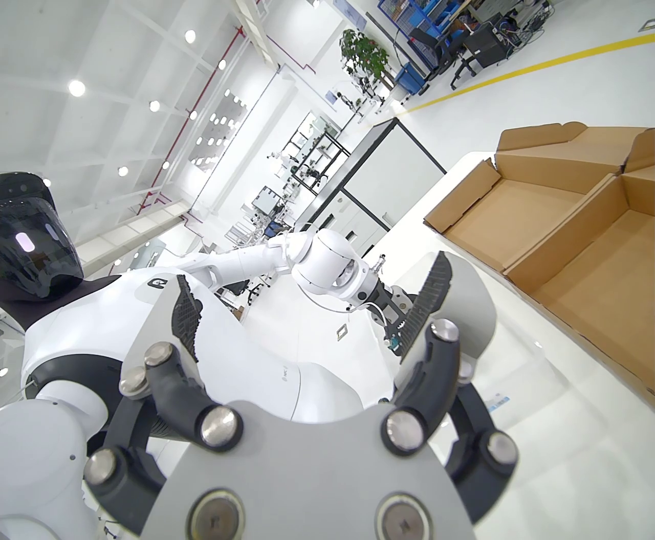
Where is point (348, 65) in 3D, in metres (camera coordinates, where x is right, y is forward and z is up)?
(0.610, 4.509, 3.742)

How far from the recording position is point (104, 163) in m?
4.319

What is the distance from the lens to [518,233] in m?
0.471

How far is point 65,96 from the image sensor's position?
3014 millimetres

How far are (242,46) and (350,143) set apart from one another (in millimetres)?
3186

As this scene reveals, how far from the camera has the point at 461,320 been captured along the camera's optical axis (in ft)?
0.254

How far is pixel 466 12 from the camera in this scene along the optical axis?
2.804 meters

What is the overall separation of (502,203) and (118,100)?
535.6 cm

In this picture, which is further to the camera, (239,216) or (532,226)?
(239,216)

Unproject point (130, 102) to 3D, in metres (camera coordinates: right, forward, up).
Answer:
(-3.102, 3.958, 2.687)

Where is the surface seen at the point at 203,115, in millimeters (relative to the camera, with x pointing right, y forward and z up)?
(-2573, 5520, 3345)

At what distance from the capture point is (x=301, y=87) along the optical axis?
545.8 centimetres

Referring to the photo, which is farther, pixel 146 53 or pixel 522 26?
pixel 146 53

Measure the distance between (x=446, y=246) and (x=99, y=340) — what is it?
71.0 cm

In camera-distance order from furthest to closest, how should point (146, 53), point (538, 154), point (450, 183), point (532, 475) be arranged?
point (146, 53)
point (450, 183)
point (538, 154)
point (532, 475)

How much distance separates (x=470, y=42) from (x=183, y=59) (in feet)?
15.461

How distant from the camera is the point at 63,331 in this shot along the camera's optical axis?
1.119 ft

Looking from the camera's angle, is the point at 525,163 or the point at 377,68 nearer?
the point at 525,163

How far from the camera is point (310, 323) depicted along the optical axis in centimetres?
284.8

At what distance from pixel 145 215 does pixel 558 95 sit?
7.230 m

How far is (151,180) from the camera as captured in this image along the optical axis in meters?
5.837

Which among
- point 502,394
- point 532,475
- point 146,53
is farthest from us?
point 146,53

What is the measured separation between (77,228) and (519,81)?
7177 mm
